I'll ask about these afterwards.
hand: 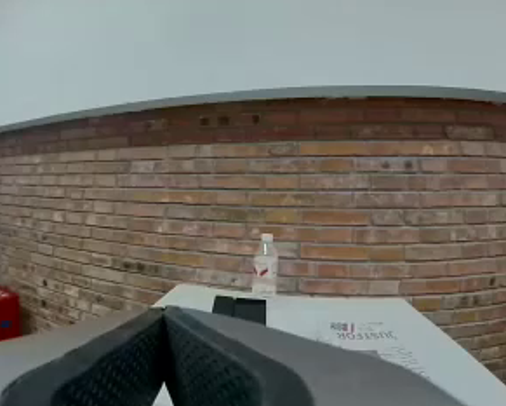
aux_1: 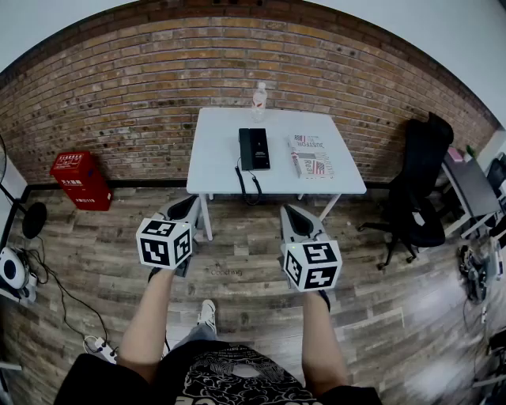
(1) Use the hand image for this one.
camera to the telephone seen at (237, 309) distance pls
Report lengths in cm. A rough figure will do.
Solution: About 58 centimetres
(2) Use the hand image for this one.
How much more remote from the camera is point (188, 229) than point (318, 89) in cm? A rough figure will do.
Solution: About 14 centimetres
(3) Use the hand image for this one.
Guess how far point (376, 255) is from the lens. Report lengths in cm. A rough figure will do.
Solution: About 94 centimetres
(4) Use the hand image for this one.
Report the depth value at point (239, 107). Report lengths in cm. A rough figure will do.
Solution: About 97 centimetres
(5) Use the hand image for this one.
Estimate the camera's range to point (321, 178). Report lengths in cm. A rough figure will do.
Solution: About 95 centimetres
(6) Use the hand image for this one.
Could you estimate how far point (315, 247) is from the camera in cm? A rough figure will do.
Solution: About 95 centimetres
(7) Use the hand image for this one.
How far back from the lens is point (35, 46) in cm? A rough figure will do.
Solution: About 89 centimetres
